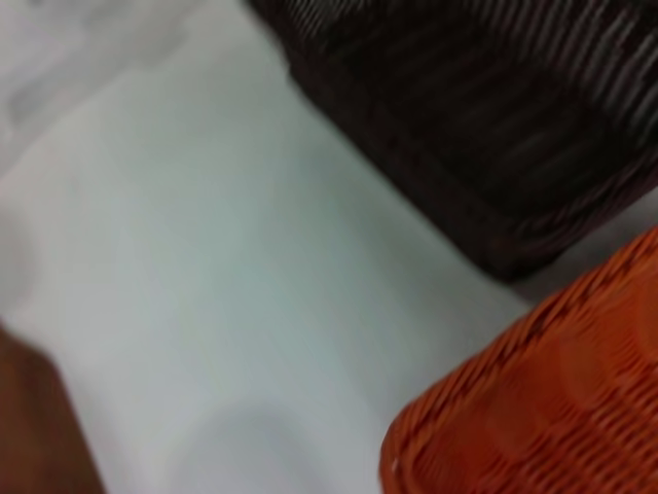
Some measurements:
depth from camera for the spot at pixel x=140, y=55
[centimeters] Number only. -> 53.1
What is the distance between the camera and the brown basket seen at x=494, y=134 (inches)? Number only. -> 17.3
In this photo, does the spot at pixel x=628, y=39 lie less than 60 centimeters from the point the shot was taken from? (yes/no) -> yes
